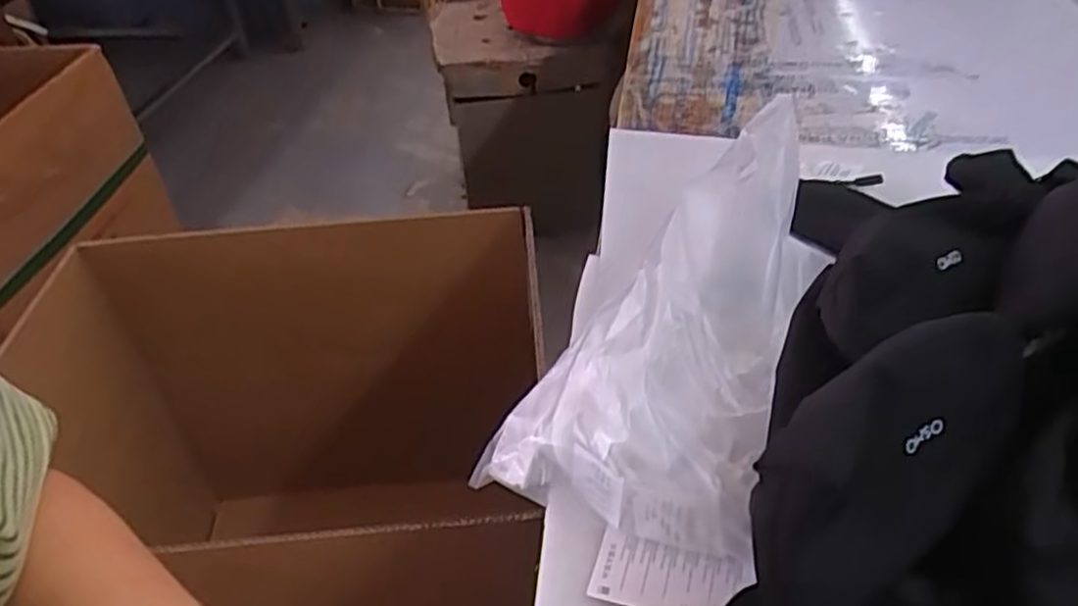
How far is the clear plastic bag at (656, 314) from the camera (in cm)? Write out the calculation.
Endpoints: (782, 95), (656, 541)
Real size ≈ 31.2 cm
Apparent size = sqrt((782 - 656)^2 + (541 - 95)^2) = 463 px
Focal length ≈ 770 px
Distance from the camera = focal length * real size / apparent size = 770 * 31.2 / 463 = 51.9 cm
